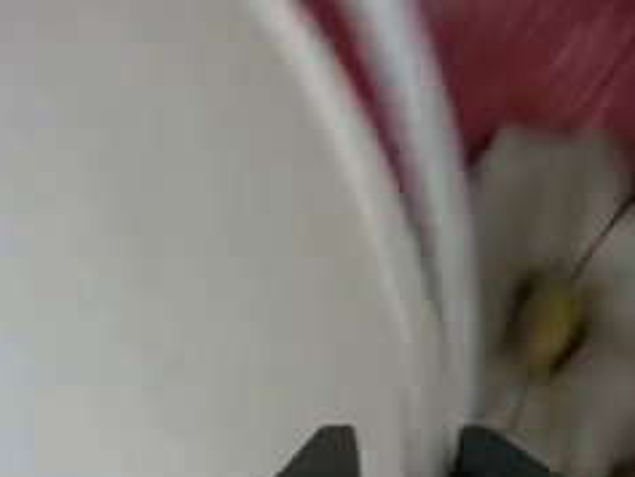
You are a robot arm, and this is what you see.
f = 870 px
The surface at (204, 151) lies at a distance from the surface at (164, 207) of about 0.6 inches.
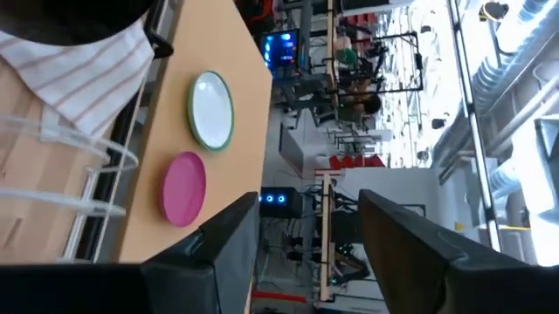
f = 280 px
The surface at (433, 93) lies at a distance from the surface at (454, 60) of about 20.5 inches.
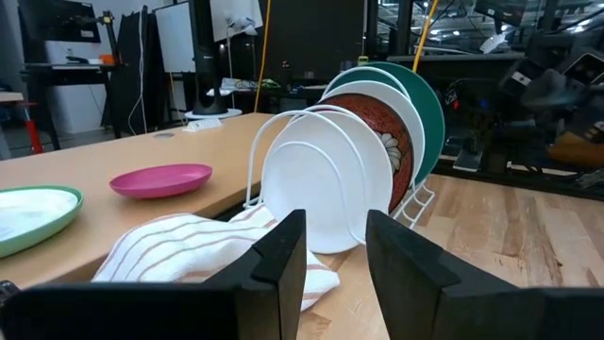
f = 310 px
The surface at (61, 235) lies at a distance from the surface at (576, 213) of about 34.5 inches.
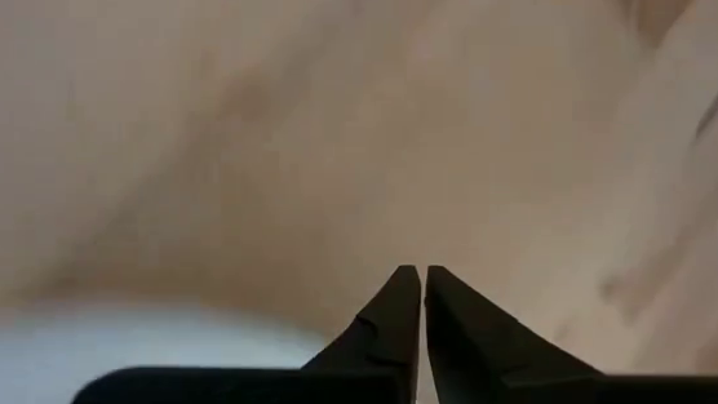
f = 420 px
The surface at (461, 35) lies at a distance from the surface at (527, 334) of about 5.8 inches.
